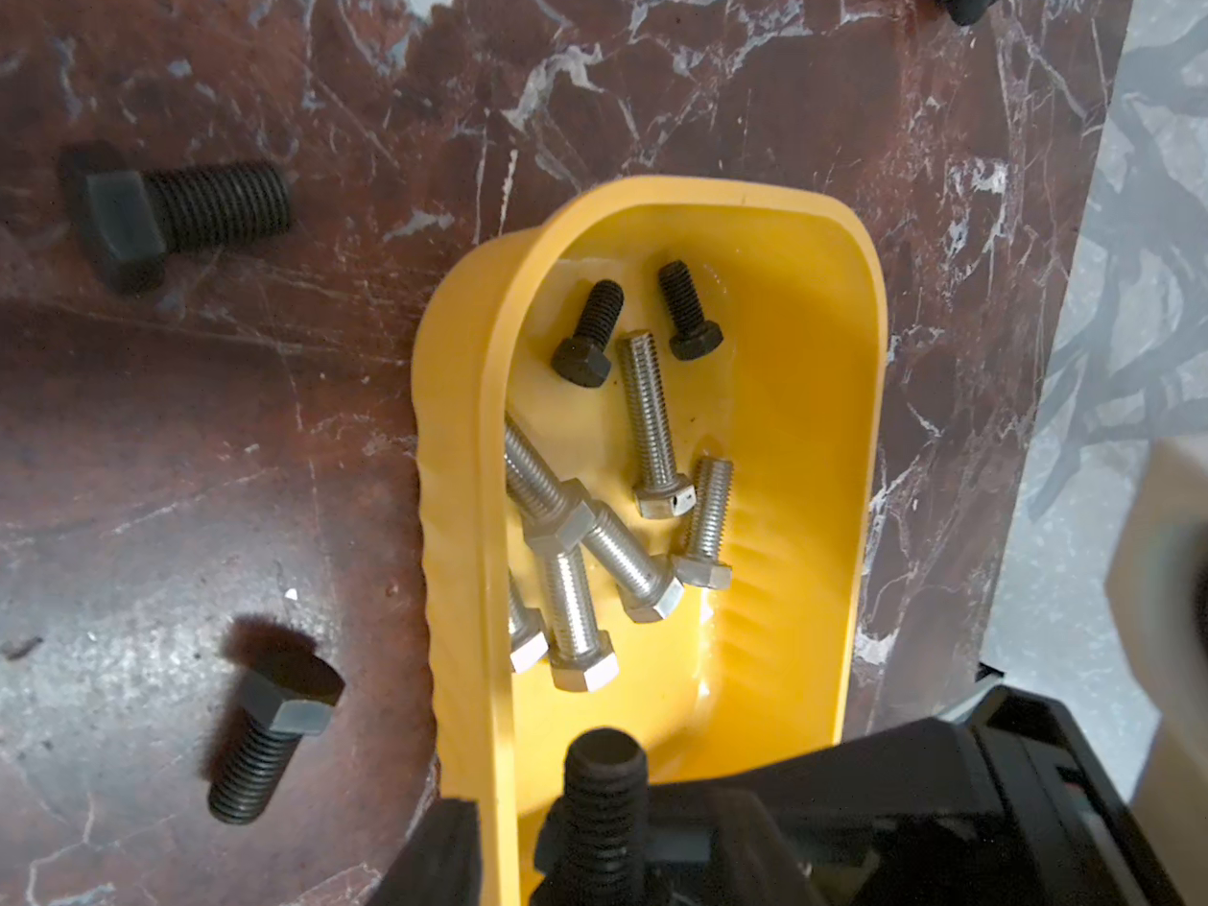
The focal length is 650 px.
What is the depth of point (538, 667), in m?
0.239
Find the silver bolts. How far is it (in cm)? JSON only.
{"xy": [652, 420], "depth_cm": 23.5}
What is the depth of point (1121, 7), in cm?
47.8
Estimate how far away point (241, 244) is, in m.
0.155
